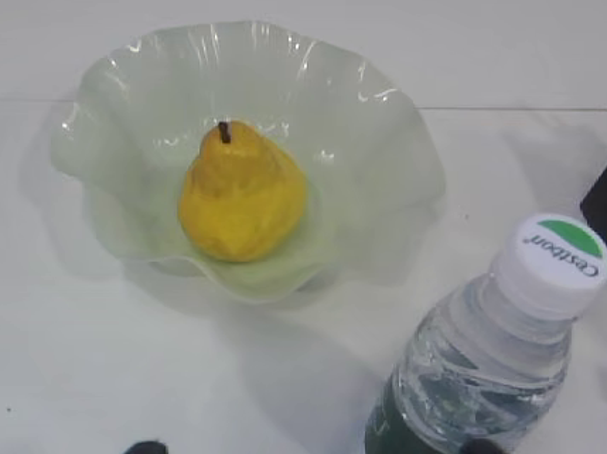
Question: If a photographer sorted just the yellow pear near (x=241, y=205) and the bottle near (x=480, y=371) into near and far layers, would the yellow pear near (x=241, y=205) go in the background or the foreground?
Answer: the background

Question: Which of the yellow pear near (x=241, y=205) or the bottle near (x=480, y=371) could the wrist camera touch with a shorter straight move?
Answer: the bottle

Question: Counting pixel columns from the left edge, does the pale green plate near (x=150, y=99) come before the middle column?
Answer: yes

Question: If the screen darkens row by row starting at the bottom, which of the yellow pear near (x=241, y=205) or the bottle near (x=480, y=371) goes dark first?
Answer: the bottle

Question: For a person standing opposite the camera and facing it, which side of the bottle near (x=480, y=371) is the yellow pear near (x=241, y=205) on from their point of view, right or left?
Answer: right

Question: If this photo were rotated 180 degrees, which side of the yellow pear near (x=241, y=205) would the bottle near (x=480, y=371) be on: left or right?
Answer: left

